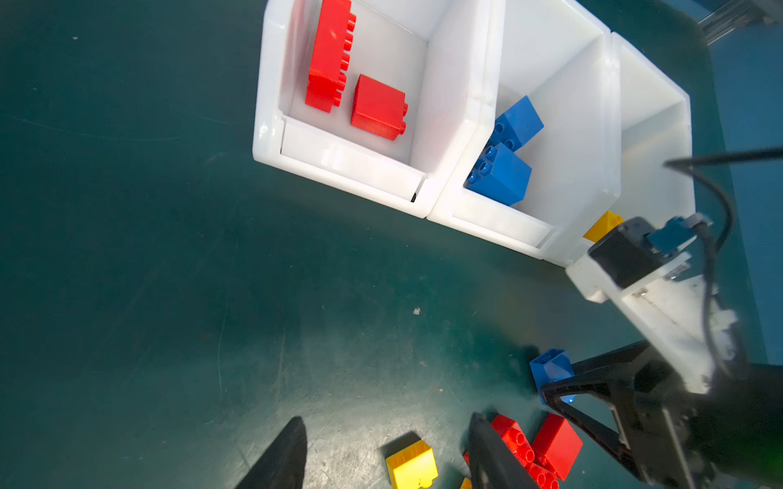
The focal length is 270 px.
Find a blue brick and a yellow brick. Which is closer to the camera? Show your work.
Blue brick: pixel (518, 124), depth ≈ 24.1 cm
Yellow brick: pixel (411, 467), depth ≈ 18.7 cm
Comparison: 18.7 < 24.1
Answer: yellow brick
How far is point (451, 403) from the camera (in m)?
0.218
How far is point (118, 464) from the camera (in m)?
0.145
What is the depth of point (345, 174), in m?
0.179
